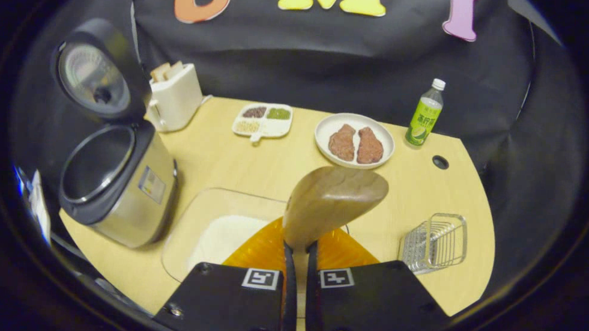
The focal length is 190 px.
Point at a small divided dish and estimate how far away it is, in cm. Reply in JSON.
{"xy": [268, 124], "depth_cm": 53.1}
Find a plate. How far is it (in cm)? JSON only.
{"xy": [329, 125], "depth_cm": 52.5}
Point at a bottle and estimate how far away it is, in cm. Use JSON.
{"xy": [430, 103], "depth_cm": 38.0}
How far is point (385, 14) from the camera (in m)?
0.46
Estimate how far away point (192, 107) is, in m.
0.55
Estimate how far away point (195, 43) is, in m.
0.58
